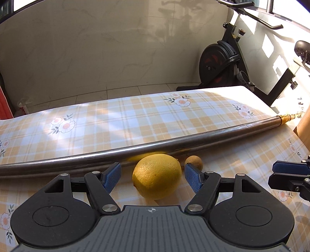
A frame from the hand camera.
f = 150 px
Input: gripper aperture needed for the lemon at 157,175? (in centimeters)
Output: About 5.4 centimeters
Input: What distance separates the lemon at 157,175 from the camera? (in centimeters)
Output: About 14.9 centimeters
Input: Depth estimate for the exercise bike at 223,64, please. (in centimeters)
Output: About 92.5 centimeters
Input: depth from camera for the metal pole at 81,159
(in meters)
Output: About 0.181 meters
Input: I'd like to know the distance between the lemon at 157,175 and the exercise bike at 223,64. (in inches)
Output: About 43.0 inches
